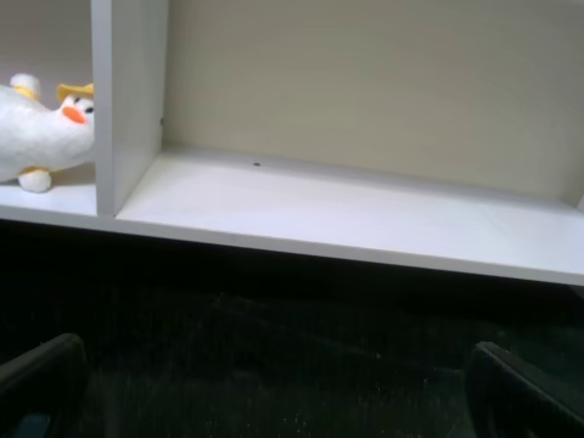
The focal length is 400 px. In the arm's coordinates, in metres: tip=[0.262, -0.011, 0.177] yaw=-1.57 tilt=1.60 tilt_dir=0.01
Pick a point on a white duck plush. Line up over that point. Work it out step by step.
White duck plush: at (15, 140)
Spot straight below the gripper: below the picture
Gap right in the picture ≈ -0.195 m
Gap up in the picture ≈ 0.210 m
Picture right, in the arm's axes = (cos(yaw), sin(yaw)) = (cos(-1.57), sin(-1.57)) = (0.001, -1.000)
Picture up, in the arm's axes = (-sin(yaw), cos(yaw)) = (1.000, 0.001)
Move = gap right × picture right + gap up × picture up = -0.195 × (0.001, -1.000) + 0.210 × (1.000, 0.001) = (0.210, 0.195) m
Goal = tip + move = (0.262, -0.011) + (0.210, 0.195) = (0.472, 0.184) m
Length of the move = √(0.210² + 0.195²) = 0.287 m
Lined up before moving (within 0.02 m)? 0.287 ≥ 0.02, so no
